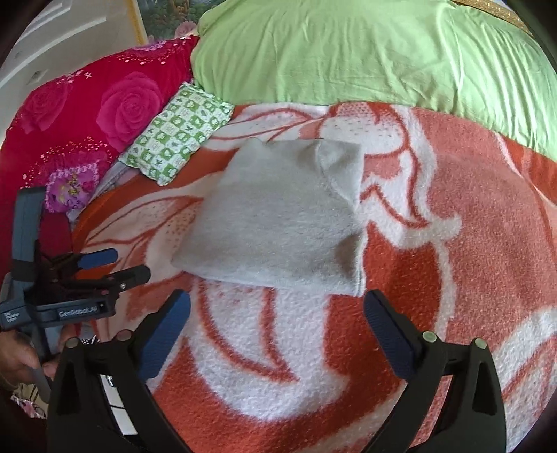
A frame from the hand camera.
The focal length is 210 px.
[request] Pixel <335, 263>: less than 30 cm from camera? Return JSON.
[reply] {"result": true}
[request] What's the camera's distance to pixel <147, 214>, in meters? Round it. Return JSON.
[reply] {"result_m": 0.45}
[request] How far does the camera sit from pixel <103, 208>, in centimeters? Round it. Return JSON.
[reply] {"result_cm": 51}
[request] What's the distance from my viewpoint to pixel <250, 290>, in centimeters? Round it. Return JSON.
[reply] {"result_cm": 25}
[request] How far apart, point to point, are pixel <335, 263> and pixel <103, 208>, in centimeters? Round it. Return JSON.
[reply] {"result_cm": 69}
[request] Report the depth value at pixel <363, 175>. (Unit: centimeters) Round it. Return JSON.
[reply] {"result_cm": 34}
